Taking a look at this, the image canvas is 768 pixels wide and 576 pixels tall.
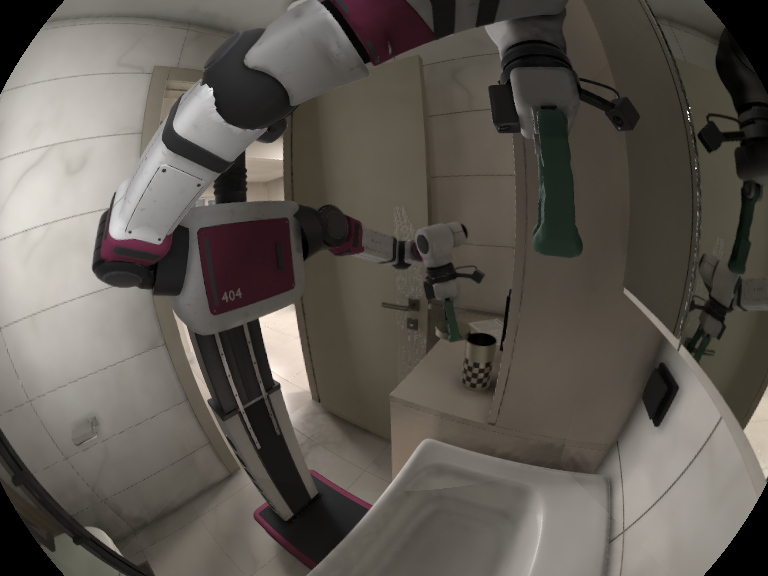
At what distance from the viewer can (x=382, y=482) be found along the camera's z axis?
3.677 feet

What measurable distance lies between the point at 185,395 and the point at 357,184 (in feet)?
4.182

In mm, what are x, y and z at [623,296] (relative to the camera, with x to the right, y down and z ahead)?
(389, 14, 294)

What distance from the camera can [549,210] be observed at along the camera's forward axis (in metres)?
0.122

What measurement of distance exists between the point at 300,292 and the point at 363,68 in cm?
43.9

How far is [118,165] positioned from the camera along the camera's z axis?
529 millimetres

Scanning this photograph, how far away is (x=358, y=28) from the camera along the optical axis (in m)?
0.090

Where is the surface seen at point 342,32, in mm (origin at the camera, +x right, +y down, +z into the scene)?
(-23, -139, 91)

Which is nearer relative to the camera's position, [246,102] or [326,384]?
[246,102]

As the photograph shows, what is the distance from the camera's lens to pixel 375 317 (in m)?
1.229

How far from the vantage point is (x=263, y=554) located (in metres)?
0.626

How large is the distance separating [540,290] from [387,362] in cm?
99.0

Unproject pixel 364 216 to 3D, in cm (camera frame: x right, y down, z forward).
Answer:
(-8.7, -31.7, 111.9)

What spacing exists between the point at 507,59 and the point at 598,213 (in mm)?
293

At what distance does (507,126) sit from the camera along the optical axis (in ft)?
0.536

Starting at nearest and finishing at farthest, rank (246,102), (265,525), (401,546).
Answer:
(246,102) < (401,546) < (265,525)

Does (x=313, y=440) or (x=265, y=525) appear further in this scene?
(x=313, y=440)

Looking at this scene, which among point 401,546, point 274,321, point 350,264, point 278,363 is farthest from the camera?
point 274,321

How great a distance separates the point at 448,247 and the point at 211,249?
0.449 meters

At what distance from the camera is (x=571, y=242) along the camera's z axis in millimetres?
116

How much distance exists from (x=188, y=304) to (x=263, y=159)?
3.240 meters

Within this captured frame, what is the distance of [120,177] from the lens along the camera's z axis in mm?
552

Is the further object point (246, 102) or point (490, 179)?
point (490, 179)
